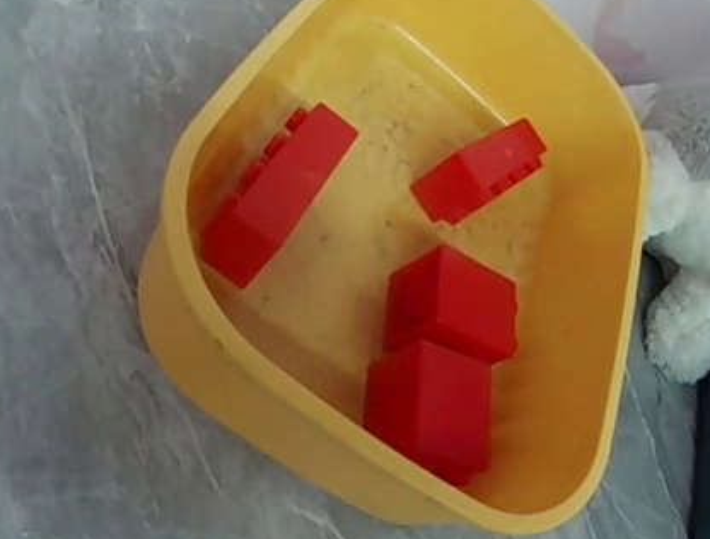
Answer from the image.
From where the picture was taken, the point at (608, 394) is about 23 cm away.
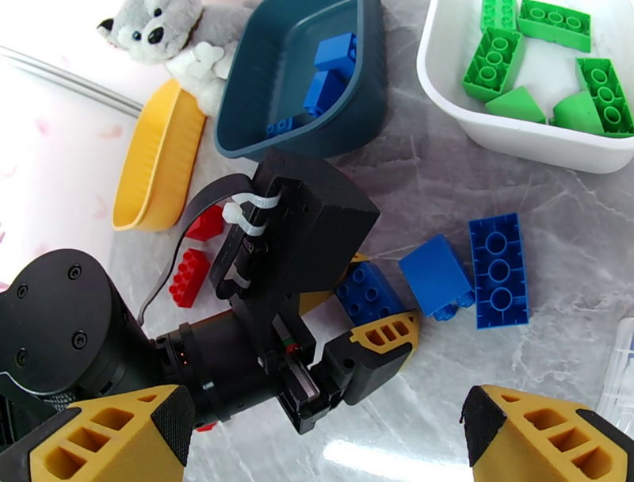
From where the picture was taken, the point at (464, 50) is about 21 cm away.
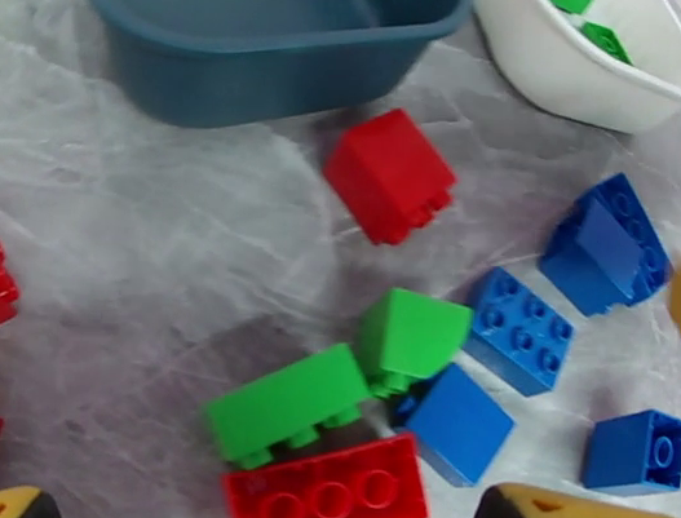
From where the picture was taken, the point at (255, 361) is about 19 cm away.
